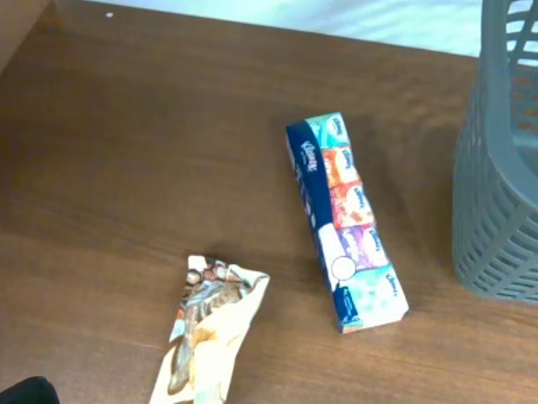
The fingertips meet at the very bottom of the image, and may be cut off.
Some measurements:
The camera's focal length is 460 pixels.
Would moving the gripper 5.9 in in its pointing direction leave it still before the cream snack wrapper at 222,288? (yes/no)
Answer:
Yes.
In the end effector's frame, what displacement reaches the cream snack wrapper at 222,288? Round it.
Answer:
Left 11 cm, then down 18 cm, then forward 34 cm.
